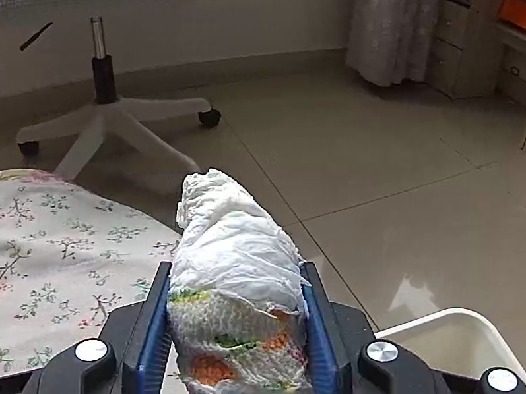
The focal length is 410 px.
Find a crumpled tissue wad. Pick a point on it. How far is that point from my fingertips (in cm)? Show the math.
Where the fingertips would meet: at (243, 288), depth ≈ 12.9 cm
Crumpled tissue wad: at (240, 273), depth ≈ 9.8 cm
Forward = object depth - fingertip depth = 9.8 - 12.9 = -3.1 cm
Right of the fingertips ≈ -0.1 cm
Down from the fingertips ≈ -1.3 cm
Straight-line distance = √(forward² + right² + down²) = √((-3.1)² + (-0.1)² + (-1.3)²) = 3.4 cm
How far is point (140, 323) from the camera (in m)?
0.089
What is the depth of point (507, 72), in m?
1.453
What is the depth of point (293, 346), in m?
0.093
